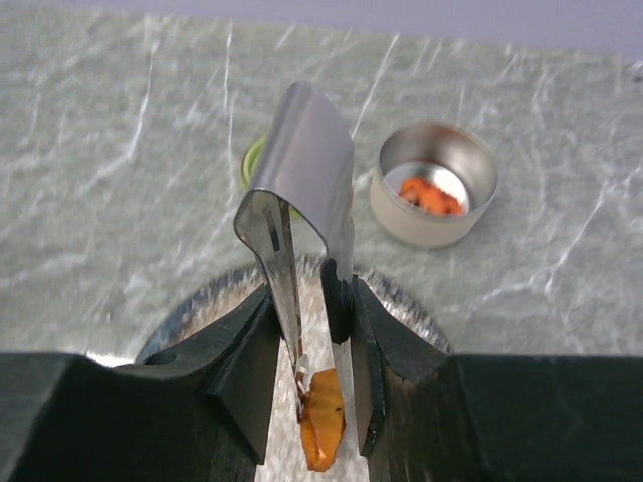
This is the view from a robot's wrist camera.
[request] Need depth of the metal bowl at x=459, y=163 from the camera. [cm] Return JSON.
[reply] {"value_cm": 41.6}
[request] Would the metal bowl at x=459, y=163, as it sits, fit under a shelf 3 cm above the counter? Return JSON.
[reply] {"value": false}
